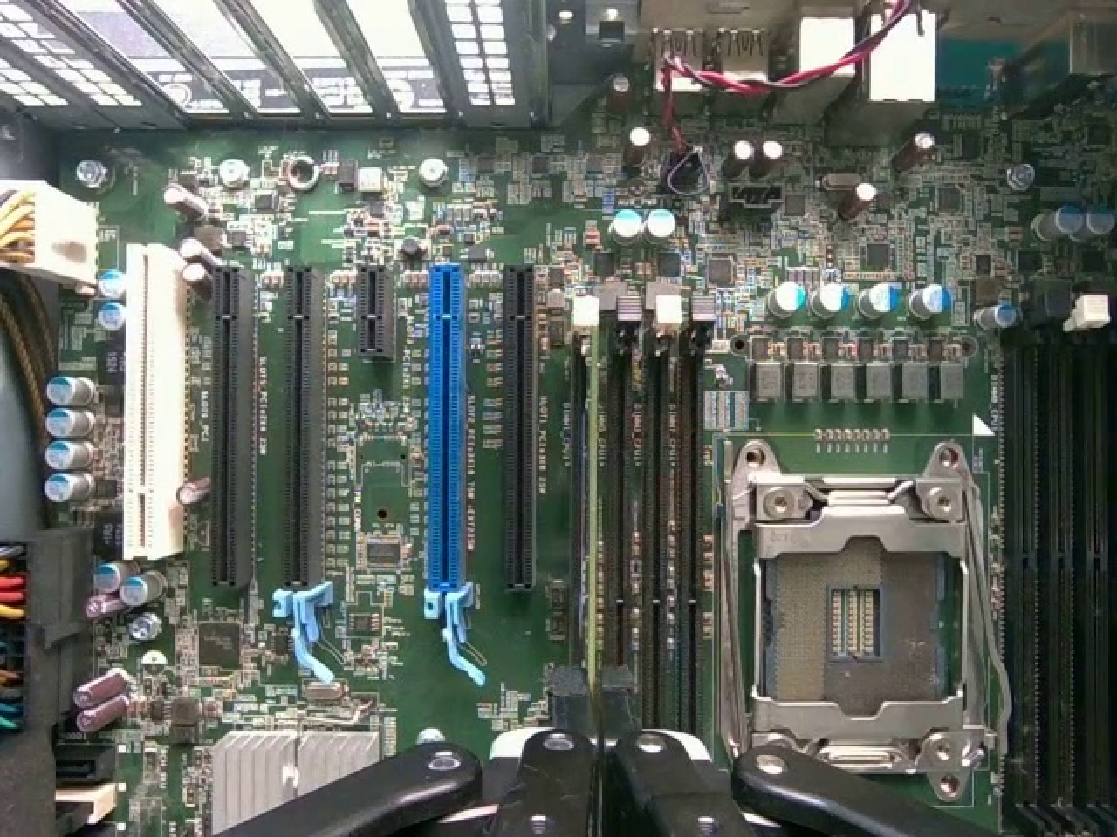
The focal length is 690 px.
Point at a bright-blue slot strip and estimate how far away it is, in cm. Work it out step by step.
Position in the image: (445, 438)
Edge pixels: (445, 592), (448, 266)
Apparent size = sqrt((448 - 445)**2 + (592 - 266)**2) = 326 px
Physical size ~ 9.0 cm
Depth = focal length * physical size / apparent size = 690 * 9.0 / 326 = 19.0 cm
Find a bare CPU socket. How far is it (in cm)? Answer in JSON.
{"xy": [856, 611], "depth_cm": 19.5}
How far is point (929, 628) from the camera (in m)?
0.20
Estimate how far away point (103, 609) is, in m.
0.19
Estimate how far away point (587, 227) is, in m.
0.20
